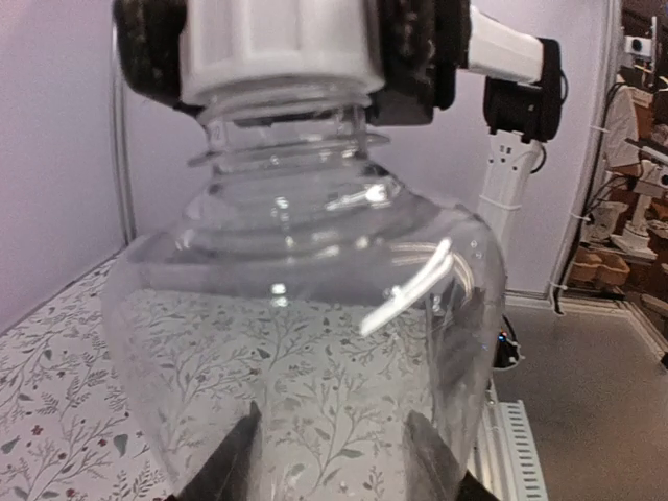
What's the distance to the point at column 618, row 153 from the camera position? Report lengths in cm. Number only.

53.2

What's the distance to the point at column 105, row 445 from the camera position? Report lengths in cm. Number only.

31.2

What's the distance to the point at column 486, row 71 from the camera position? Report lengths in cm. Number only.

28.8

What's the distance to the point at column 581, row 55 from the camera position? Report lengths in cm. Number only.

49.3

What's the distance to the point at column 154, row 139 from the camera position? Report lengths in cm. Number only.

72.0

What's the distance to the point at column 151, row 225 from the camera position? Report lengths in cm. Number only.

80.6

